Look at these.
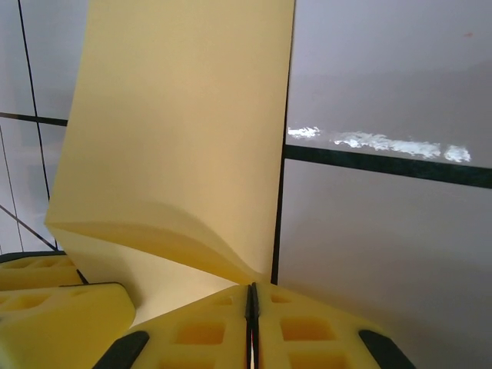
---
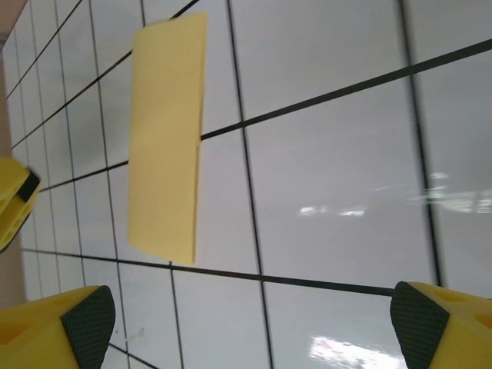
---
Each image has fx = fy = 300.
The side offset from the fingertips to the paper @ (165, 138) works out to 0.070 meters left.
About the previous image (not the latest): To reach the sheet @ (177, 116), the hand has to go left.
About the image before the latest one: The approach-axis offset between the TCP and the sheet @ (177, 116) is 0.040 meters.
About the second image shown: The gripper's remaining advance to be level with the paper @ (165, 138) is 0.179 meters.
